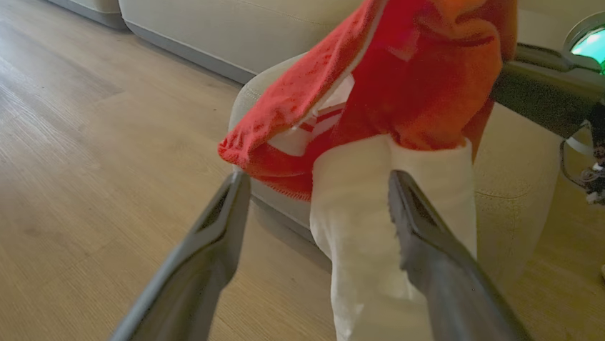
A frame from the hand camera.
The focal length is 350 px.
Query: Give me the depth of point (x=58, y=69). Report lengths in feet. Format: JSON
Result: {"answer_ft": 5}
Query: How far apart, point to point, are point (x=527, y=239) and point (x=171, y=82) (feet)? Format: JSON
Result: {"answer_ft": 4}
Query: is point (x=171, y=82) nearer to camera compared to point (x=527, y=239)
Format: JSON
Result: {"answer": false}
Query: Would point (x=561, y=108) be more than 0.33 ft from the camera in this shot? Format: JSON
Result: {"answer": true}
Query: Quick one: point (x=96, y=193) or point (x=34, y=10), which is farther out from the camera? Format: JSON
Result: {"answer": "point (x=34, y=10)"}
